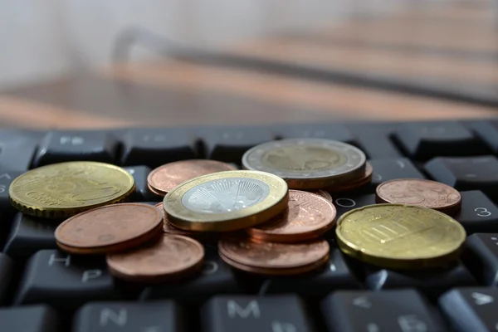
[request] What depth does the camera see the black key at pixel (421, 279) at? Answer in m.
[reply] Looks like 0.163 m.
[request] How big is the stack of coin at pixel (312, 163) along its longest side? Answer in m.
[reply] 0.026 m or so.
[request] Along its longest axis, how long is the function key at pixel (438, 140)? Answer in m.
[reply] Probably 0.020 m.
